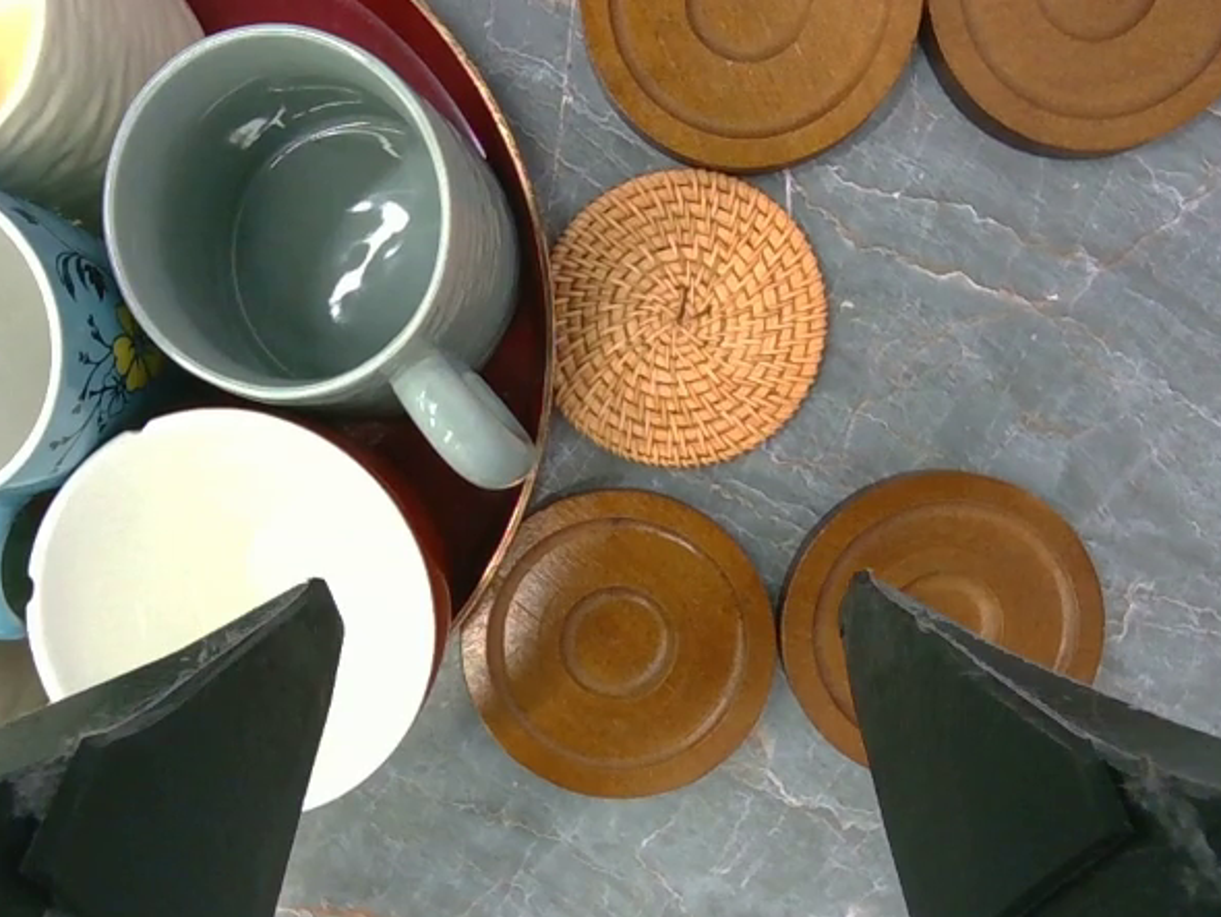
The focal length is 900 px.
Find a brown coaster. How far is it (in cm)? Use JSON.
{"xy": [619, 638], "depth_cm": 31.4}
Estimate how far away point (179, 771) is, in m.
0.094
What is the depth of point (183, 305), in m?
0.244
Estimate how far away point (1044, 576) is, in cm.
30.3
